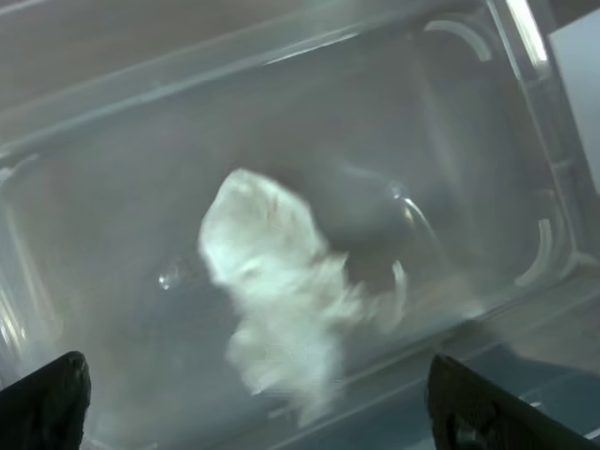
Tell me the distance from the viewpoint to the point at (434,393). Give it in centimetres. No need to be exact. 9 cm
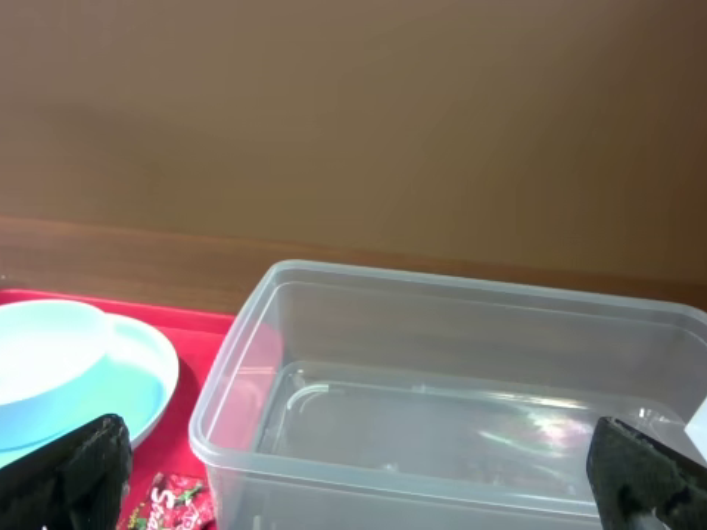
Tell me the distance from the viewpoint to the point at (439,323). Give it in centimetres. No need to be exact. 35 cm
